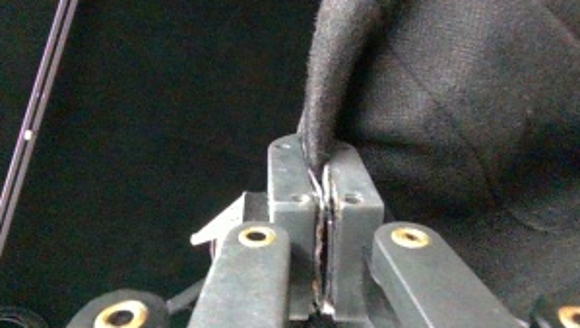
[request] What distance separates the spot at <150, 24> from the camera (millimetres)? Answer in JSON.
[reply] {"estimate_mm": 1083}
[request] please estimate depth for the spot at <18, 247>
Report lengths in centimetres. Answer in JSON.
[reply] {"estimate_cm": 115.2}
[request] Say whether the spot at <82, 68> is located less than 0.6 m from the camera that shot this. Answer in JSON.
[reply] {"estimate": false}
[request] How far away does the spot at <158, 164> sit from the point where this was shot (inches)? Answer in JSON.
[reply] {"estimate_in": 47.9}
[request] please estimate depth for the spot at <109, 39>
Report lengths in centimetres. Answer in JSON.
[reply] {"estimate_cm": 105.7}
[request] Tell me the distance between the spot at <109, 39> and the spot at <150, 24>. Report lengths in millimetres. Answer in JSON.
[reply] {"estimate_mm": 112}
